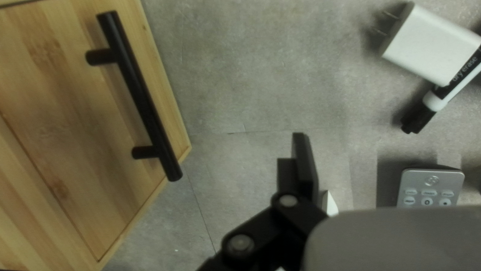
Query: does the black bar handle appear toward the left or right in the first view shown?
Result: Left
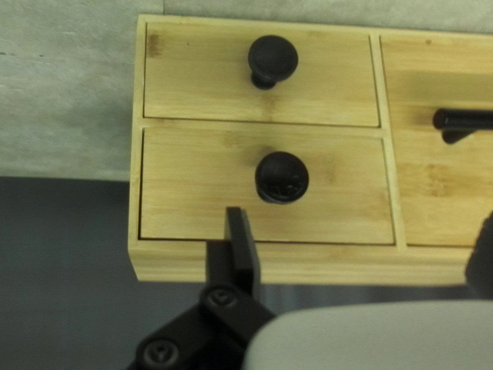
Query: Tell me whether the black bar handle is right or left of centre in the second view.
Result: Right
